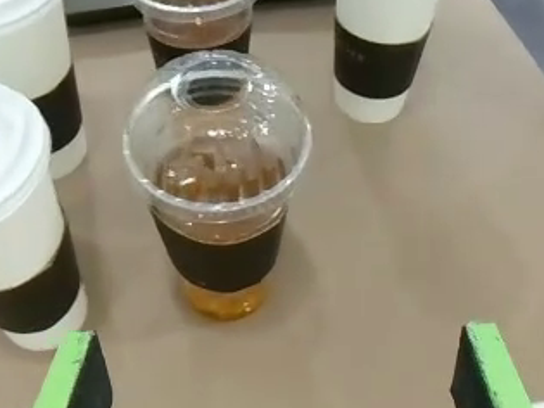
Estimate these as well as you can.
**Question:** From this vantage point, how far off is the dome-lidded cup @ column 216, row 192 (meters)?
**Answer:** 0.277 meters

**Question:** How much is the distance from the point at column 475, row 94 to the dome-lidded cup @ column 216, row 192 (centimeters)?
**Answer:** 34.0 centimeters

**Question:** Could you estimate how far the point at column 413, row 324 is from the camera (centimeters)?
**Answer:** 39.9 centimeters

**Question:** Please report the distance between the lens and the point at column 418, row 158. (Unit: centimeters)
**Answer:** 48.5 centimeters

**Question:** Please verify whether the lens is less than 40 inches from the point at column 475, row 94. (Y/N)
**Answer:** Y

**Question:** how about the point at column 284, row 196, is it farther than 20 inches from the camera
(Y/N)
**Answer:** N

